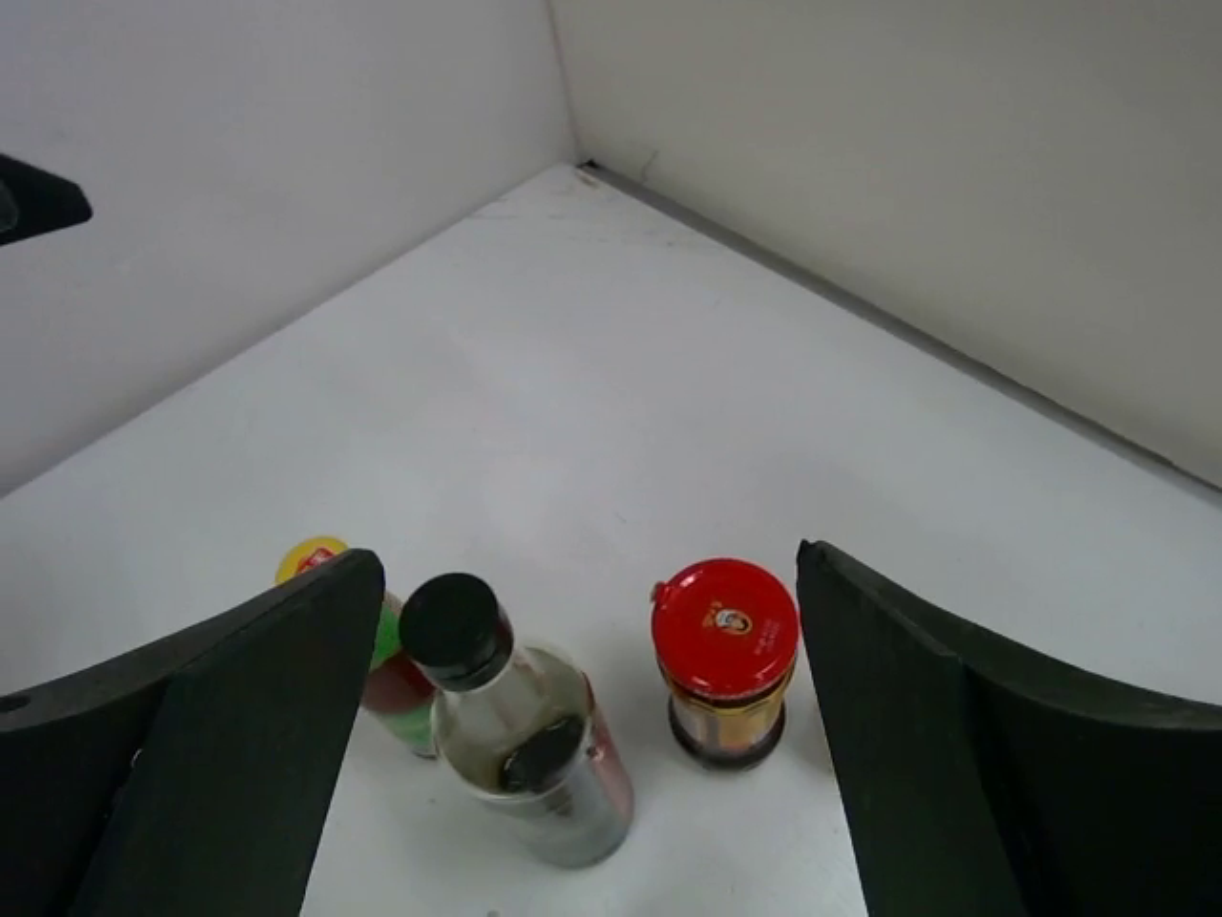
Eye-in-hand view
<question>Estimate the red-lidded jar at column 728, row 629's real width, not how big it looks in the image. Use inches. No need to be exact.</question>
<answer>2 inches.</answer>
